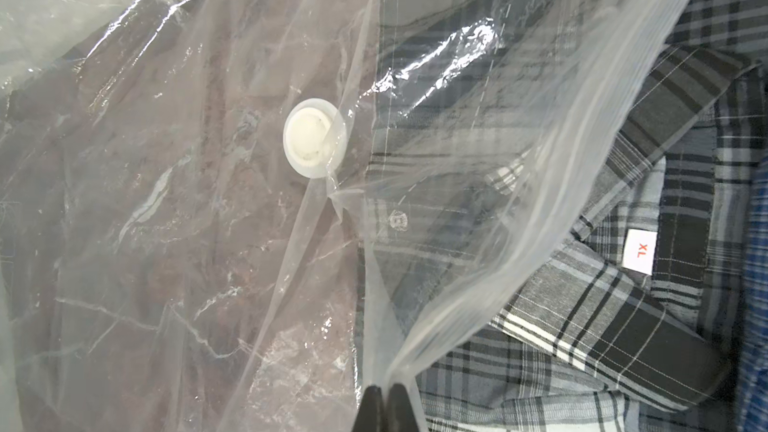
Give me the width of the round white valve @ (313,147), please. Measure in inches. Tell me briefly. The round white valve @ (313,147) is approximately 2.0 in in width.
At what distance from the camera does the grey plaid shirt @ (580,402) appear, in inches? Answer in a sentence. The estimated depth of the grey plaid shirt @ (580,402) from the camera is 6.5 in.
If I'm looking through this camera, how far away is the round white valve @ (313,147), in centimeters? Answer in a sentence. The distance from the camera to the round white valve @ (313,147) is 24.2 cm.
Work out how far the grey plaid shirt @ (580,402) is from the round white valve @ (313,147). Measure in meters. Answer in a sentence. As the crow flies, the grey plaid shirt @ (580,402) to the round white valve @ (313,147) is 0.223 m.
